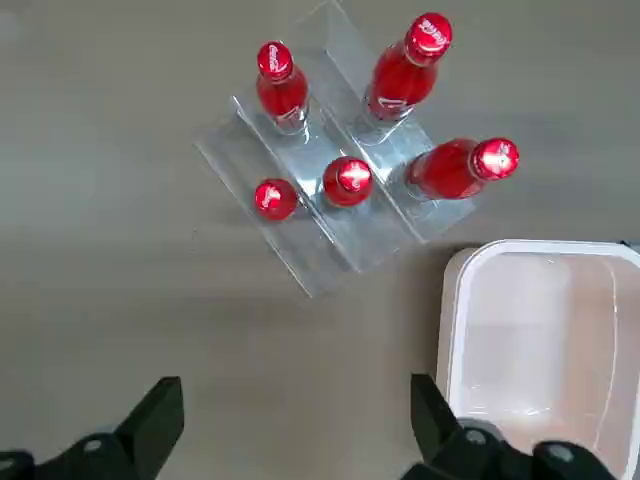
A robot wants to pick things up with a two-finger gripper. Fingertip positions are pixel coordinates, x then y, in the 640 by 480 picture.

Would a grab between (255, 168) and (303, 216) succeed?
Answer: Yes

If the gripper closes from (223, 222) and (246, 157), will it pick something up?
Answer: No

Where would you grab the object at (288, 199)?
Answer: [[273, 224], [281, 171]]

